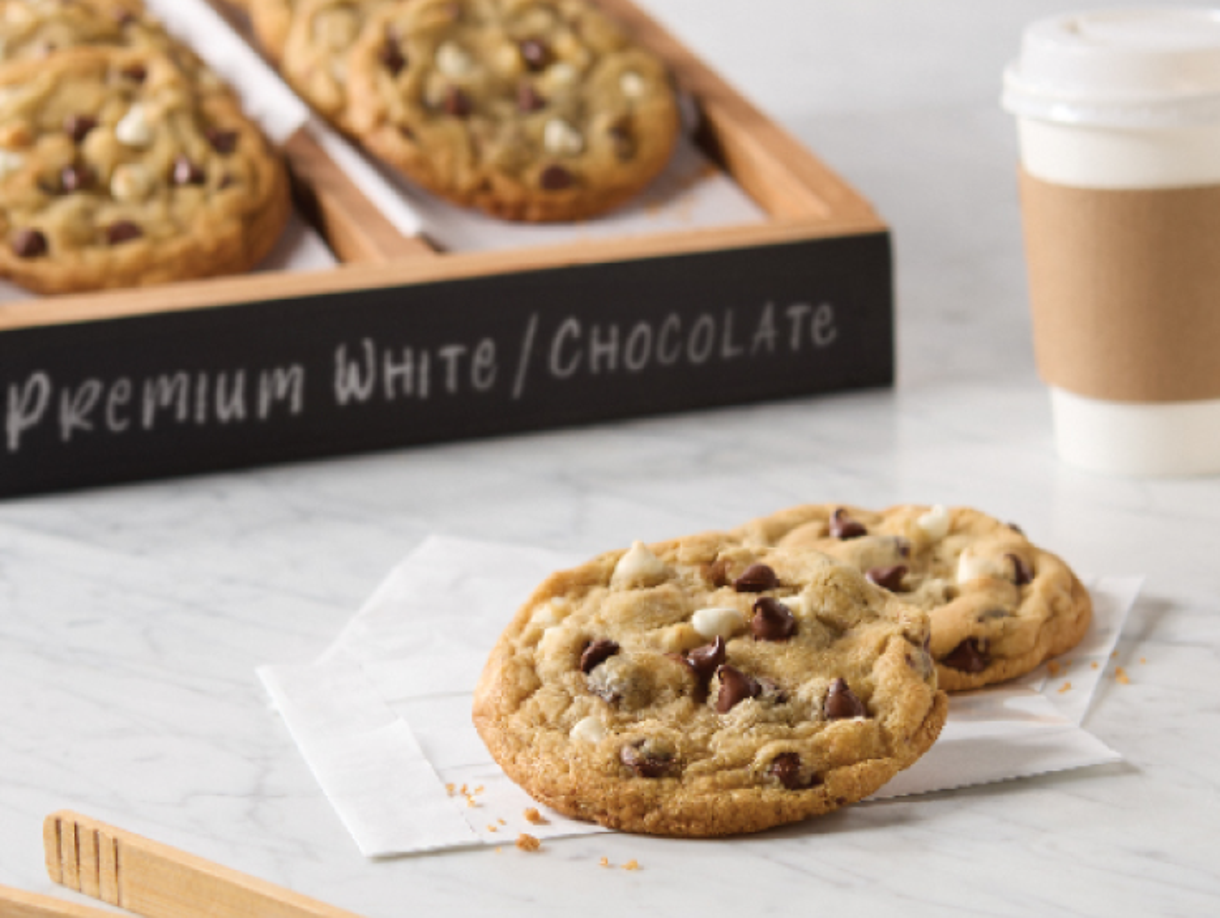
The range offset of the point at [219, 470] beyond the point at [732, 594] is 16.6 centimeters.
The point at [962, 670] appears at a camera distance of 59.4 centimeters.
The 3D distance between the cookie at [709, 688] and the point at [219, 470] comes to 23.7 centimeters.
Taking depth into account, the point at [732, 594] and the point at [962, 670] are 5.6 centimeters apart.
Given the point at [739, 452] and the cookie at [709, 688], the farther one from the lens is the point at [739, 452].
